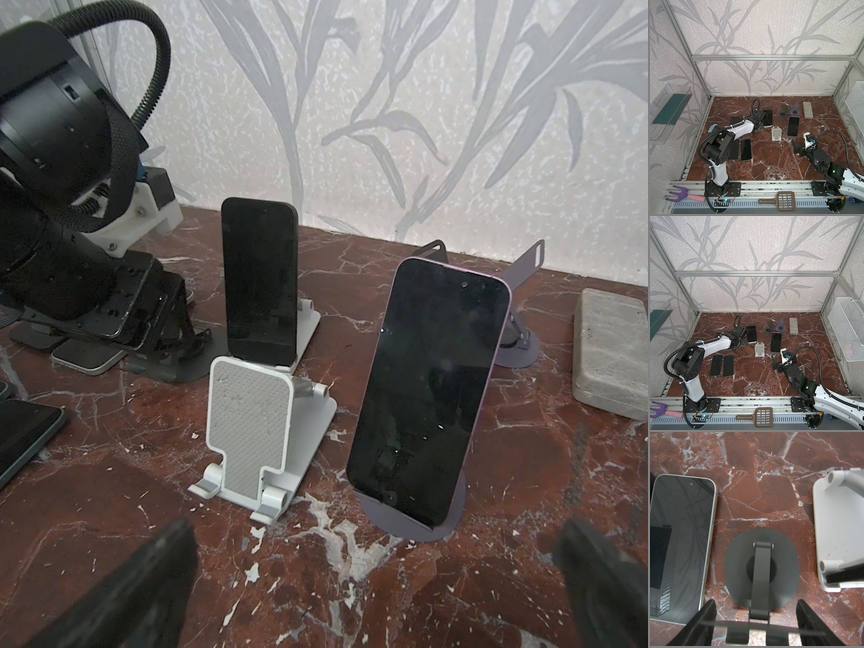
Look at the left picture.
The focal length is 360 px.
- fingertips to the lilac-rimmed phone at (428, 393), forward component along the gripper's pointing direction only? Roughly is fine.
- approx. 0.12 m
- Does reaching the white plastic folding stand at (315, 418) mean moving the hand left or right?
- left
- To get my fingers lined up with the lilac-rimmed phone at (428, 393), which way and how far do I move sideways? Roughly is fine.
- right: 0.03 m
